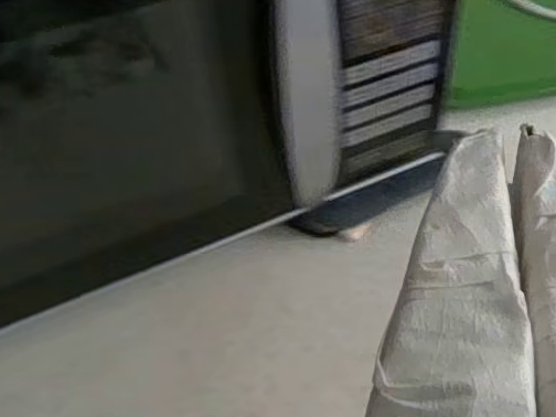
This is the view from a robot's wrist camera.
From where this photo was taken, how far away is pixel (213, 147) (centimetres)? 42.5 centimetres.
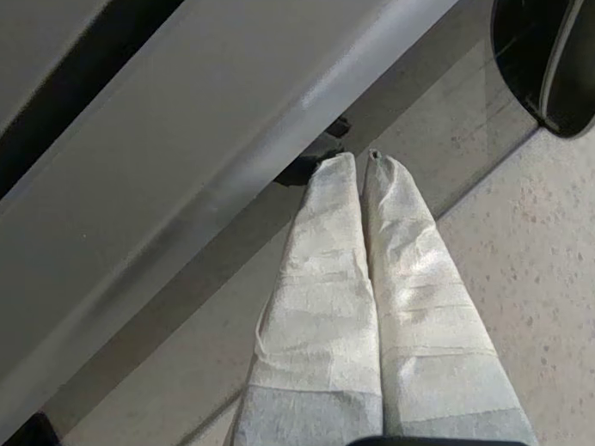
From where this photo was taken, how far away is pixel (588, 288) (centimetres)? 32.9 centimetres.
